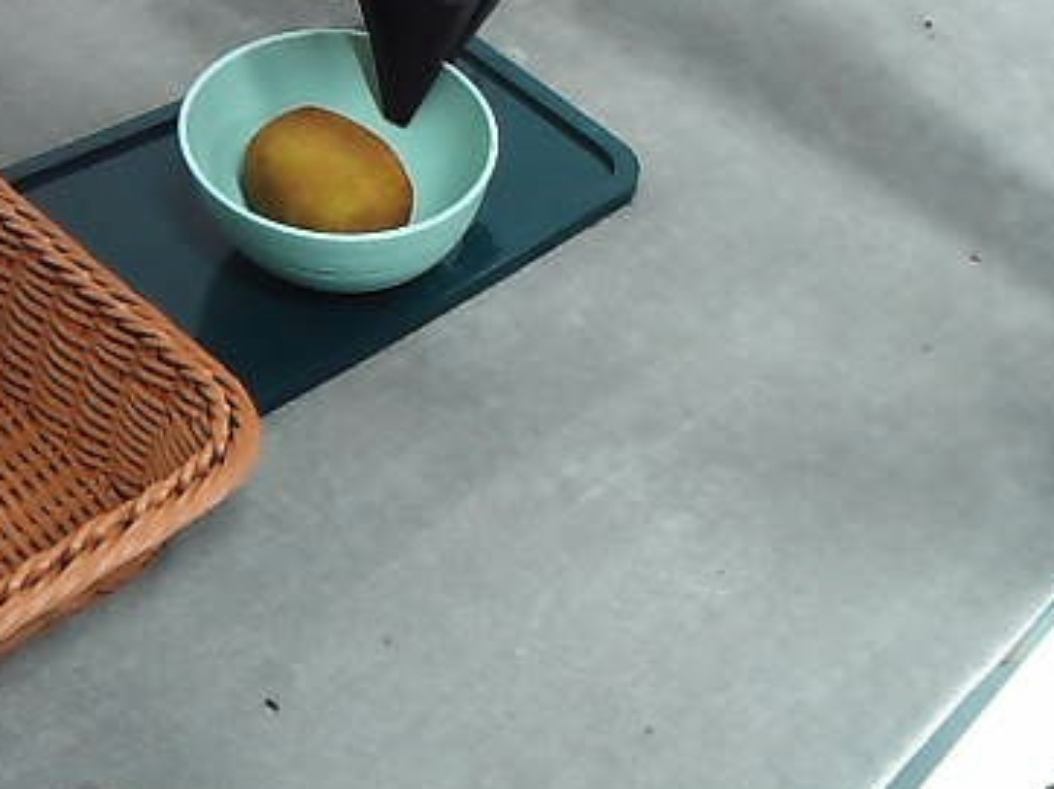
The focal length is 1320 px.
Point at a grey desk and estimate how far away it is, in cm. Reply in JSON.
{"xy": [796, 446], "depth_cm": 52.5}
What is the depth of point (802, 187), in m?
0.633
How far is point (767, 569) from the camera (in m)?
0.484
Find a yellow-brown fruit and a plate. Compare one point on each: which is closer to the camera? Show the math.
Yellow-brown fruit: pixel (324, 170), depth ≈ 51.0 cm
Plate: pixel (548, 164), depth ≈ 60.7 cm
Comparison: 51.0 < 60.7
Closer to the camera: yellow-brown fruit
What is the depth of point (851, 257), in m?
0.607
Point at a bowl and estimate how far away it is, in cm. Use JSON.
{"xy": [228, 94], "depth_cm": 52.6}
